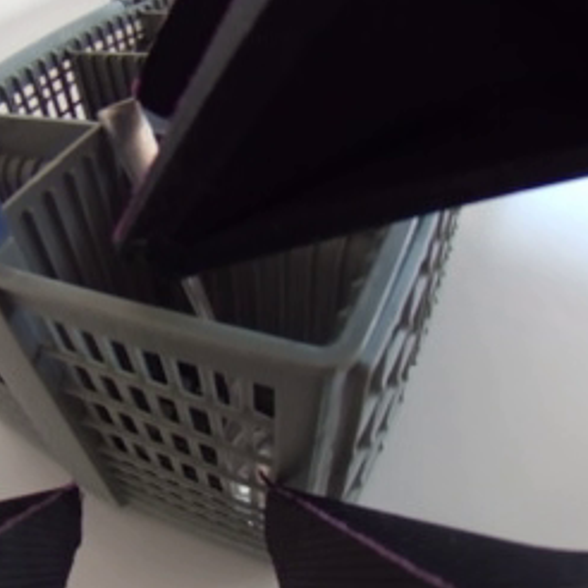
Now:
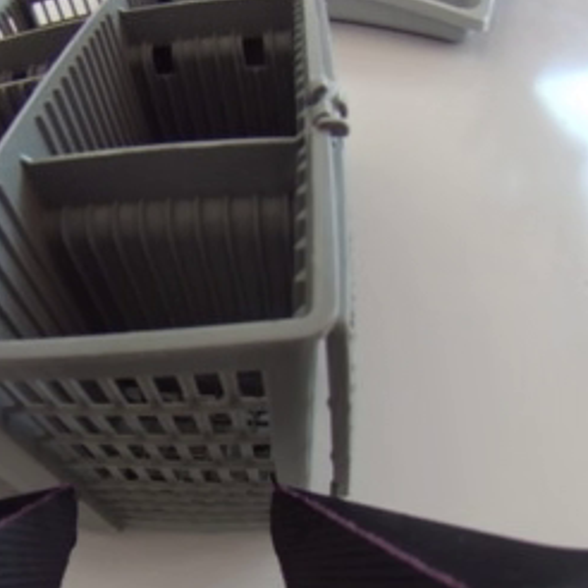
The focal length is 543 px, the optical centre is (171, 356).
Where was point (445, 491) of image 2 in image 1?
[462, 521]
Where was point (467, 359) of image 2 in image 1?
[480, 397]
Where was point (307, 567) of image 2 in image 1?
on the gripper
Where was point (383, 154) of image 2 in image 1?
hidden
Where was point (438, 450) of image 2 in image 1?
[455, 482]
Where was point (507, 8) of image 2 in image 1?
hidden
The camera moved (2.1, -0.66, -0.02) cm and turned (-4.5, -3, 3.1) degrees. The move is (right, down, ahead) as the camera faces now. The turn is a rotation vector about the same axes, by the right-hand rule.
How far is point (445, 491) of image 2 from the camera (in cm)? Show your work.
In image 1: (462, 521)
Lens distortion: too large to triangulate
Depth by eye ≈ 16.5 cm
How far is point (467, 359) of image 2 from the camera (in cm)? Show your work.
In image 1: (480, 397)
Lens distortion: too large to triangulate
Depth by eye ≈ 18.9 cm
